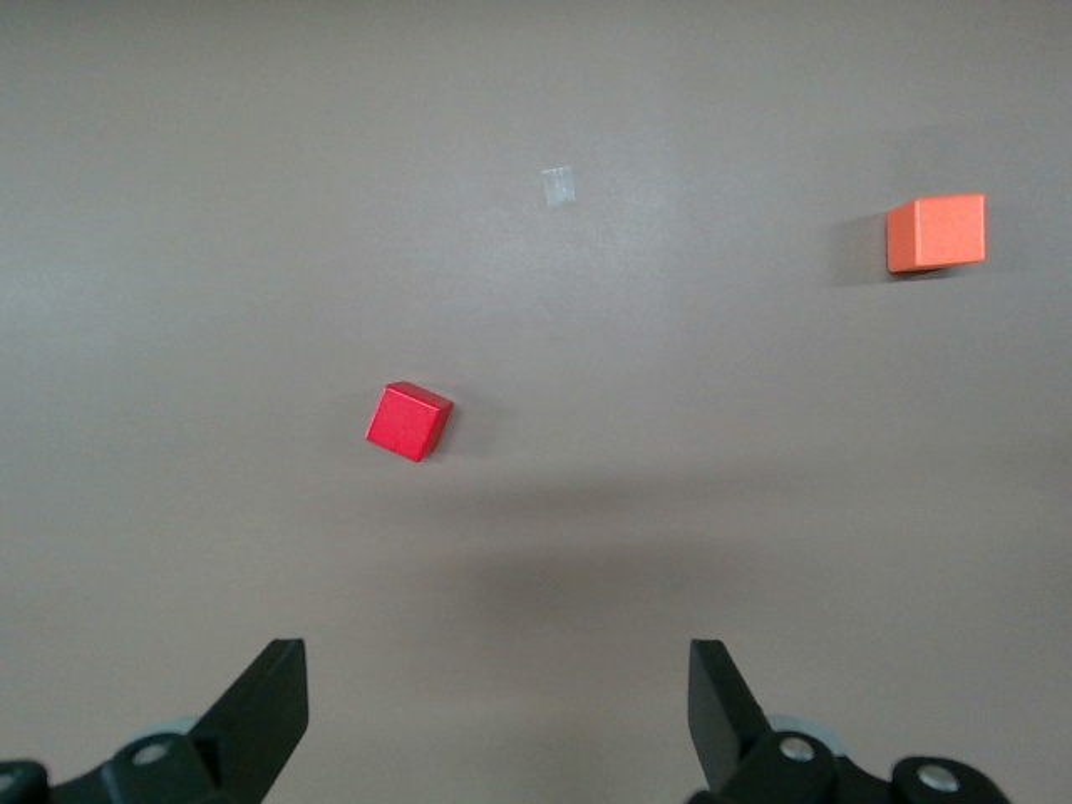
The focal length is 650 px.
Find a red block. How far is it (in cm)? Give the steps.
Pixel: (411, 414)
Edge pixels: (376, 406), (439, 434)
Apparent span = √((439 - 376)² + (434 - 406)²) = 69 px
Real span ≈ 5.4 cm
Distance from the camera = focal length · real span / apparent span = 650 · 5.4 / 69 = 50.9 cm
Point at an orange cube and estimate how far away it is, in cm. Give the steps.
Pixel: (940, 230)
Edge pixels: (933, 196), (939, 266)
Apparent span = √((939 - 933)² + (266 - 196)²) = 70 px
Real span ≈ 5.2 cm
Distance from the camera = focal length · real span / apparent span = 650 · 5.2 / 70 = 48.3 cm
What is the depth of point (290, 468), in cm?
57.9
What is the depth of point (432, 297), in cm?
55.3
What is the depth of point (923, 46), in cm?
50.3
